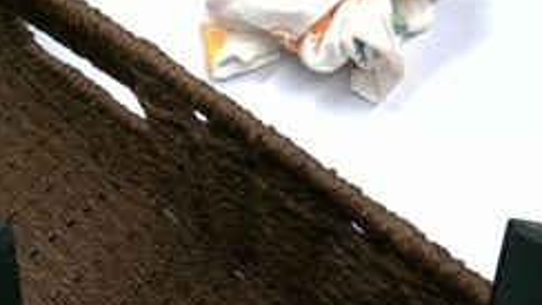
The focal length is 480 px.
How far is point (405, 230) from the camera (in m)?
0.11
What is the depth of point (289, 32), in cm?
24.9
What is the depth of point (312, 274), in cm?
17.0
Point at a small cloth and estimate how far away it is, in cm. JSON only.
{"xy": [336, 12], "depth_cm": 23.7}
